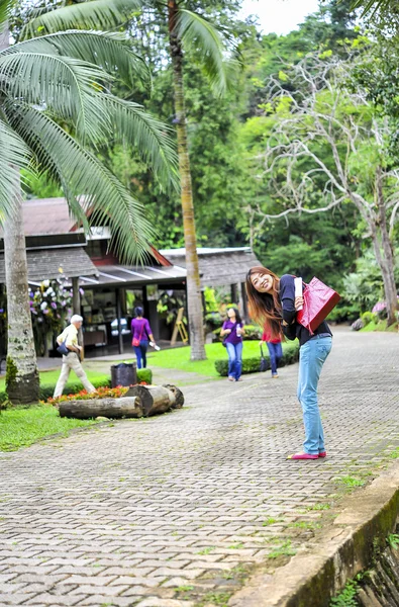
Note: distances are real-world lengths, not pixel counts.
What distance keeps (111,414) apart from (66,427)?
1.04 meters

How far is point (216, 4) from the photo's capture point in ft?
87.1

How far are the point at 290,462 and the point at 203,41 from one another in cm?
1600

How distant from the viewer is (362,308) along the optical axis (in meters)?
49.1

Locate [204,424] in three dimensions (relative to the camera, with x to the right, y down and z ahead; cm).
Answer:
(7, 166, 1213)

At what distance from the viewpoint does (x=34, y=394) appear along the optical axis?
53.4ft

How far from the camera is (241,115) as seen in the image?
192 ft

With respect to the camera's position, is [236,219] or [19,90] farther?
[236,219]

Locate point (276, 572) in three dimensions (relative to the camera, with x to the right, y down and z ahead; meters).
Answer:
(0.40, 1.40, 4.61)

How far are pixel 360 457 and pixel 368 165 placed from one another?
93.0ft

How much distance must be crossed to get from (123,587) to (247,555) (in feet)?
2.67

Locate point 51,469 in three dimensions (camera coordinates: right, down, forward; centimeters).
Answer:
(-151, 169, 897)

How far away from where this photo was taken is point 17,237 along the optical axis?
52.1 ft

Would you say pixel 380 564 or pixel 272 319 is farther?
pixel 272 319

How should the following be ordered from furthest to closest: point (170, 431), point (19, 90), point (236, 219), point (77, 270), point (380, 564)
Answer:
point (236, 219)
point (77, 270)
point (19, 90)
point (170, 431)
point (380, 564)

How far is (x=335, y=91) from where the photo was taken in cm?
3431

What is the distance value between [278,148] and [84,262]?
11.9m

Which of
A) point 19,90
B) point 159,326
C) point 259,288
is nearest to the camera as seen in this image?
point 259,288

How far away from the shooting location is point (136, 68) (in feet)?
53.4

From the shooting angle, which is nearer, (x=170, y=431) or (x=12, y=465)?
(x=12, y=465)

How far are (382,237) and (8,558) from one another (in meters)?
34.3

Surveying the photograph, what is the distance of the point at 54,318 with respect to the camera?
28000 mm

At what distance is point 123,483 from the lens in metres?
7.83
